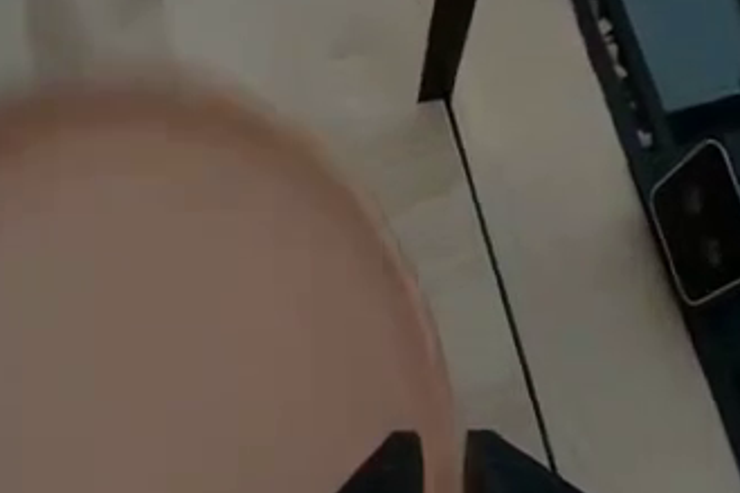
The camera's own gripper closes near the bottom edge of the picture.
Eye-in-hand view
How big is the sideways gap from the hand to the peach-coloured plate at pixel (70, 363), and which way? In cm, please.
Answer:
9.6 centimetres left.
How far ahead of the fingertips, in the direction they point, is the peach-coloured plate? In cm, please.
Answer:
8.5 centimetres.
